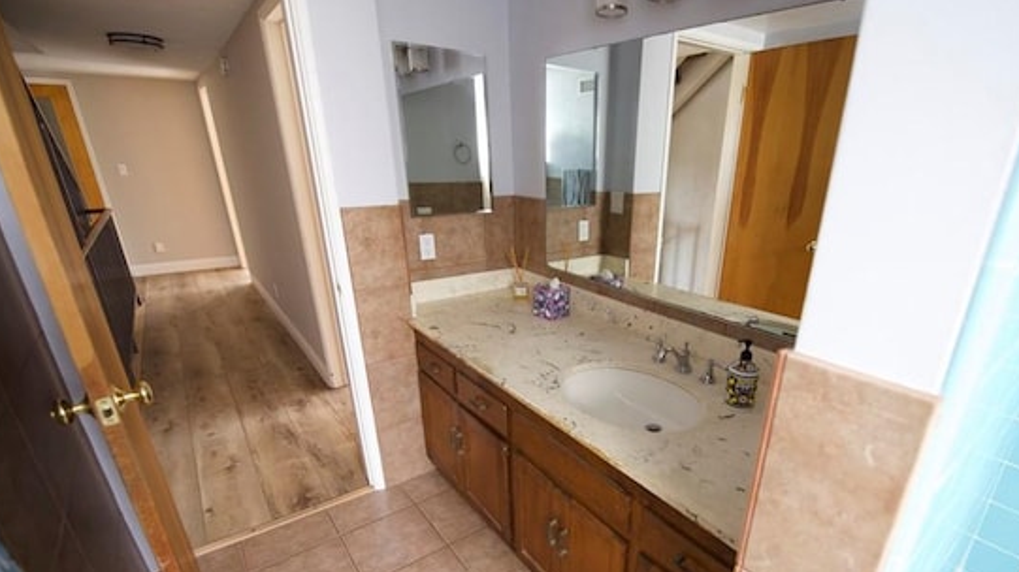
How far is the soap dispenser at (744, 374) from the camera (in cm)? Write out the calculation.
Edge pixels: (745, 339), (739, 408)
True size ≈ 19.6 cm
Size in pixels = √((745 - 739)² + (408 - 339)²) = 69 px
Focal length ≈ 500 px
Depth = focal length · true size / size in pixels = 500 · 19.6 / 69 = 142.0 cm
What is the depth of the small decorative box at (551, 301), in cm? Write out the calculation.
Edge pixels: (552, 278), (552, 320)
True size ≈ 17.8 cm
Size in pixels = 320 - 278 = 42 px
Depth = focal length · true size / size in pixels = 500 · 17.8 / 42 = 211.9 cm
